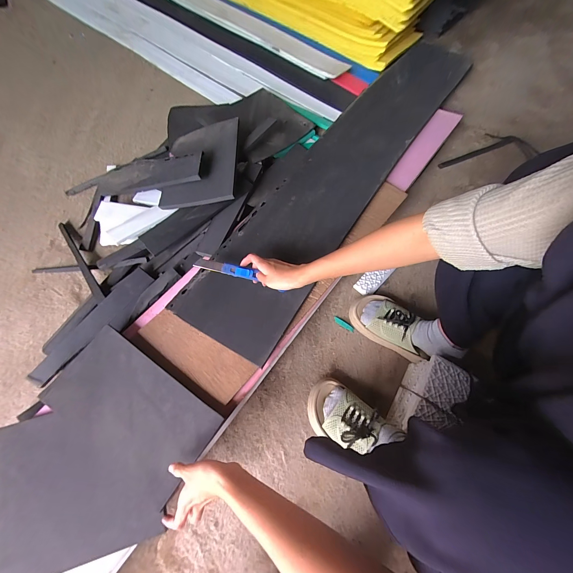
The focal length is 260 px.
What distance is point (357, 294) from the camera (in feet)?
2.10

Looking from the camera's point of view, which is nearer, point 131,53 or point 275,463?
point 275,463

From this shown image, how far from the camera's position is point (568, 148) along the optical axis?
30.4cm

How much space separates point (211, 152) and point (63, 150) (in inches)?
19.37

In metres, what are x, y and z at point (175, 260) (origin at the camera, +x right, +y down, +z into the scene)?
(-0.251, -0.059, 0.594)

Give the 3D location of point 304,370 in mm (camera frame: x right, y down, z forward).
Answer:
(40, 181, 569)

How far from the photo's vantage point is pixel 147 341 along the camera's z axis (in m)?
0.51

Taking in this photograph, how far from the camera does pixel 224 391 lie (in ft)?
1.57

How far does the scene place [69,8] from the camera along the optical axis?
1.04 metres

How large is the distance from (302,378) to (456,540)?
0.42 meters

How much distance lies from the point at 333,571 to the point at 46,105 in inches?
50.76

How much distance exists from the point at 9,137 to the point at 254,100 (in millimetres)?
725

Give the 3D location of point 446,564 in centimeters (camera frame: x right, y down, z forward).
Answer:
(9.6, 16.7, 15.8)

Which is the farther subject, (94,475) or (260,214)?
(260,214)

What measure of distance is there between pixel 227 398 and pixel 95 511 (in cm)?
24.2

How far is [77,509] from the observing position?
1.315 ft

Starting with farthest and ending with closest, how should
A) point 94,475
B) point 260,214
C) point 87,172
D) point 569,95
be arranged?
point 569,95 > point 87,172 > point 260,214 > point 94,475

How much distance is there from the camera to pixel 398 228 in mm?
346

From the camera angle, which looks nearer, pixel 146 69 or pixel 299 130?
pixel 299 130

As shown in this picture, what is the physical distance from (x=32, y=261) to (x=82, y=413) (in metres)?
0.41

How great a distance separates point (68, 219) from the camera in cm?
66.4

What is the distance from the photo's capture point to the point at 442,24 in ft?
3.83

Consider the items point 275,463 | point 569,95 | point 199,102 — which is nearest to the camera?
point 275,463
